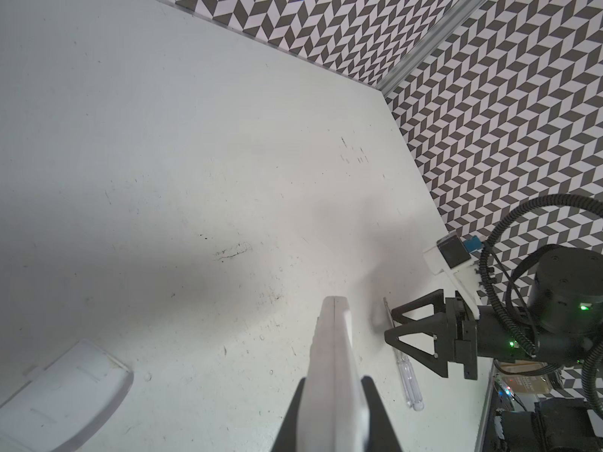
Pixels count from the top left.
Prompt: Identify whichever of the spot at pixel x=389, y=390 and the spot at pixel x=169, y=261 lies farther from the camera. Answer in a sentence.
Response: When the spot at pixel x=389, y=390 and the spot at pixel x=169, y=261 are compared by camera distance, the farther is the spot at pixel x=389, y=390.

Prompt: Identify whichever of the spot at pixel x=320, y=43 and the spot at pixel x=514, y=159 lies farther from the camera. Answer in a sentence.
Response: When the spot at pixel x=320, y=43 and the spot at pixel x=514, y=159 are compared by camera distance, the farther is the spot at pixel x=514, y=159.

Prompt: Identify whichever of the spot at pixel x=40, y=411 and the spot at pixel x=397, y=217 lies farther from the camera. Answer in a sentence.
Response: When the spot at pixel x=40, y=411 and the spot at pixel x=397, y=217 are compared by camera distance, the farther is the spot at pixel x=397, y=217.

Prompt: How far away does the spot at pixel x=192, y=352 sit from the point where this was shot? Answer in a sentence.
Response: The z-distance from the camera to the spot at pixel x=192, y=352 is 19.9 centimetres.

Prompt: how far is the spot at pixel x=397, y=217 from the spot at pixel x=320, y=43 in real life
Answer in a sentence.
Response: As the crow flies, the spot at pixel x=320, y=43 to the spot at pixel x=397, y=217 is 34.2 centimetres.

